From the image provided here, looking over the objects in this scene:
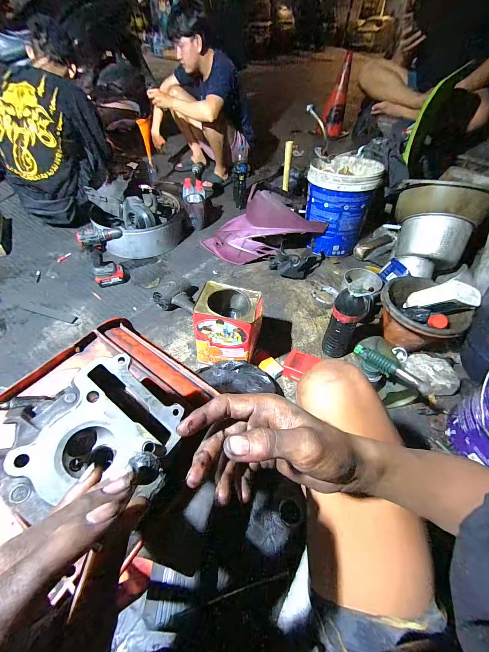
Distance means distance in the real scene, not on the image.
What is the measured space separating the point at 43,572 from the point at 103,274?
1.14 metres

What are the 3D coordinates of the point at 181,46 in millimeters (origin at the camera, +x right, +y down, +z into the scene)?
(-329, -1450, 1337)

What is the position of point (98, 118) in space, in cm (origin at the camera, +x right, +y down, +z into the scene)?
(-73.0, -103.4, 128.3)

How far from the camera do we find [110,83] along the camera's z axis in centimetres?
156.5

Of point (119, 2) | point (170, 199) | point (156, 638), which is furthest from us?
point (119, 2)

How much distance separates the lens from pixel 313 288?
1107mm

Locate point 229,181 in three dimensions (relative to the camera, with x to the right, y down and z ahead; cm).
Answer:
(-10.2, -97.0, 172.4)

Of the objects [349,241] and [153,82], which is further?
[153,82]

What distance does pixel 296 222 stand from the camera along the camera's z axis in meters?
1.14

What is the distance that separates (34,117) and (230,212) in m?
0.94

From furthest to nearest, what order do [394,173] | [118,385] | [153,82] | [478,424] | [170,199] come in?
[153,82]
[170,199]
[394,173]
[478,424]
[118,385]

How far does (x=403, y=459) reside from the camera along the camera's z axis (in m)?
0.24

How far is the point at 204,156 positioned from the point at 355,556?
2220 mm

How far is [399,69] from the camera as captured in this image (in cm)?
132.6

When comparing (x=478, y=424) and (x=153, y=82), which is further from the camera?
(x=153, y=82)

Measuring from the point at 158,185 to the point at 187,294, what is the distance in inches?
44.23

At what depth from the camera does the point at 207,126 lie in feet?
4.96

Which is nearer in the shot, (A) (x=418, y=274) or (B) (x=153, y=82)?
(A) (x=418, y=274)

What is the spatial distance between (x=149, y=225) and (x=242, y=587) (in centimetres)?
126.8

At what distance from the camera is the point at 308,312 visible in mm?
1019

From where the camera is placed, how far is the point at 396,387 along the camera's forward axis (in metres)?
0.70

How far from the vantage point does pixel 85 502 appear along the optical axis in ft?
0.43

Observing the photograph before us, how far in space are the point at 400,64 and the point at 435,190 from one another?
3.388ft
